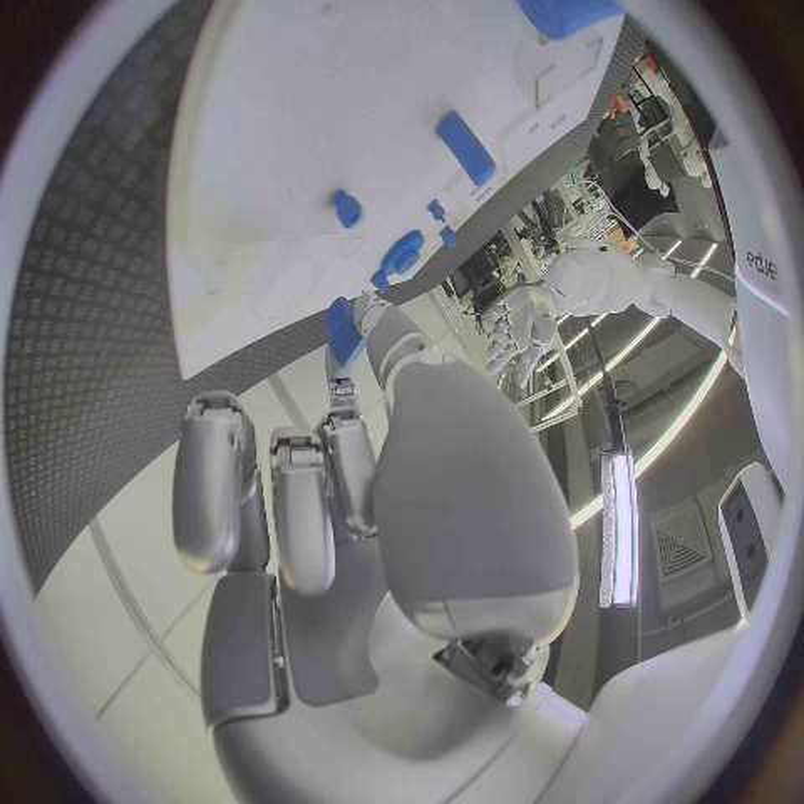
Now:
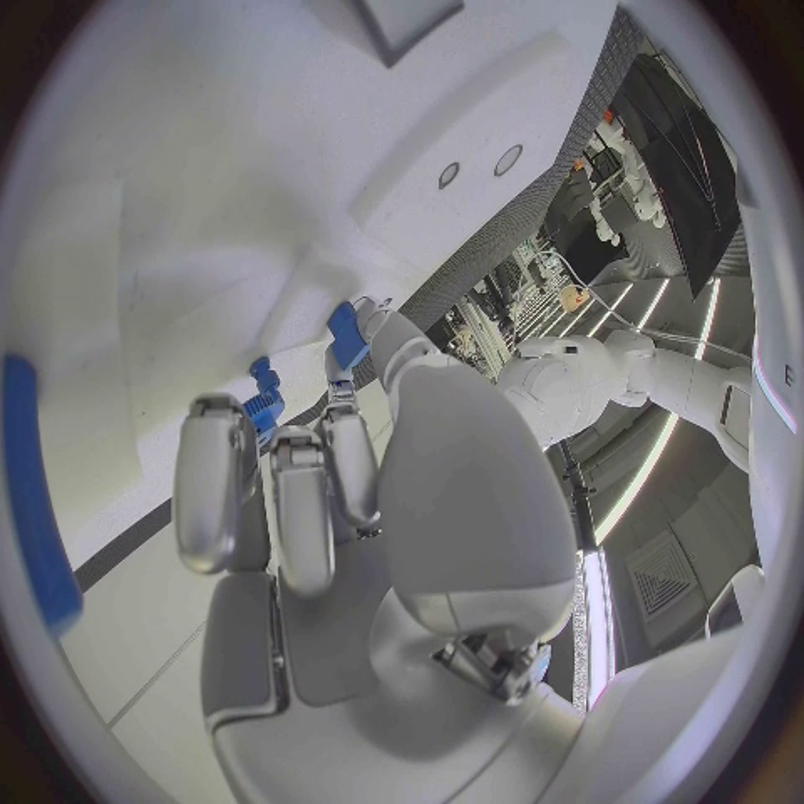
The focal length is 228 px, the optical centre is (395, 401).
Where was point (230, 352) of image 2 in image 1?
[436, 181]
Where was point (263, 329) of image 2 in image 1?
[449, 176]
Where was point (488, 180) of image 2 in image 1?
[546, 128]
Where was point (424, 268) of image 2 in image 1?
[507, 174]
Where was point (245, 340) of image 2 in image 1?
[442, 178]
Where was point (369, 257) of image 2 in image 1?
[493, 157]
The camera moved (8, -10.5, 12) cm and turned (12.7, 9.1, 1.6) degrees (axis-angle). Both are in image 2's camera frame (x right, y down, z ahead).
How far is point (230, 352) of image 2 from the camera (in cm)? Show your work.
Same point in image 1: (436, 181)
Lens distortion: too large to triangulate
Depth by eye ≈ 8.8 cm
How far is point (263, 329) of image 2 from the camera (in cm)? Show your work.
Same point in image 1: (449, 176)
Lens distortion: too large to triangulate
Depth by eye ≈ 9.5 cm
